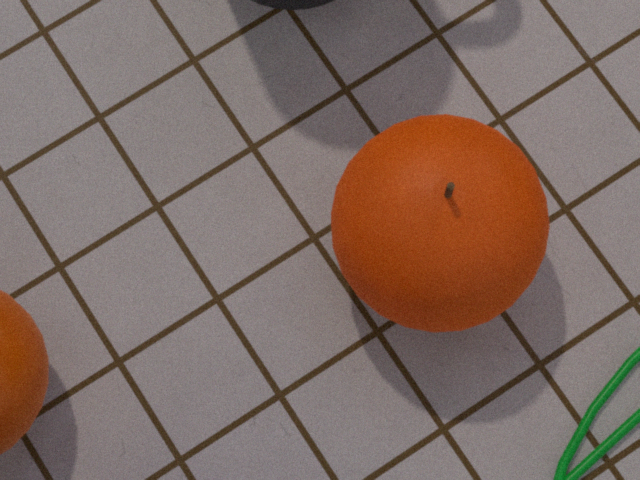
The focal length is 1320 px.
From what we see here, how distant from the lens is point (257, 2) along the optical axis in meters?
0.52

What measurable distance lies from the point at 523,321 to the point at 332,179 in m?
0.09

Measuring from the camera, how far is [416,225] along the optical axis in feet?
1.40

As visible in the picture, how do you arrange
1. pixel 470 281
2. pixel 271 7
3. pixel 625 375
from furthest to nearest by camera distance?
1. pixel 271 7
2. pixel 625 375
3. pixel 470 281

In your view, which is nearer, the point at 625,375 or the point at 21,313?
the point at 21,313

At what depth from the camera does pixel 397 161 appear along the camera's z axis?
0.44 metres

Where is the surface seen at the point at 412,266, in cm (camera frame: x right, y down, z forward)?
(3.0, 0.9, 43.0)

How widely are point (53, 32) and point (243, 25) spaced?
75 mm

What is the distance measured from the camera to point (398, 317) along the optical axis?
1.473ft

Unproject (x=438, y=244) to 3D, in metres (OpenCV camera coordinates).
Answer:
(0.038, 0.001, 0.427)

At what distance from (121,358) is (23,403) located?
5.4 centimetres

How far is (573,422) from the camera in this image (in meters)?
0.48

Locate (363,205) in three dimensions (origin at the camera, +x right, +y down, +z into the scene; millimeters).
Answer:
(14, -11, 438)

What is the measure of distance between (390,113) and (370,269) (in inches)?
3.67

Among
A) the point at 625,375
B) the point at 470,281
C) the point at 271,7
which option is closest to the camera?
the point at 470,281

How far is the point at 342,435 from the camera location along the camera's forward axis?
479 mm

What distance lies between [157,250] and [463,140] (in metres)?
0.13

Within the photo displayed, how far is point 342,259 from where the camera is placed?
1.481ft

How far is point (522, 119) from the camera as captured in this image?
1.671ft

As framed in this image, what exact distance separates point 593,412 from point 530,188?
92 millimetres

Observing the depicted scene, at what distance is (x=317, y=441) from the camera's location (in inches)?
18.83
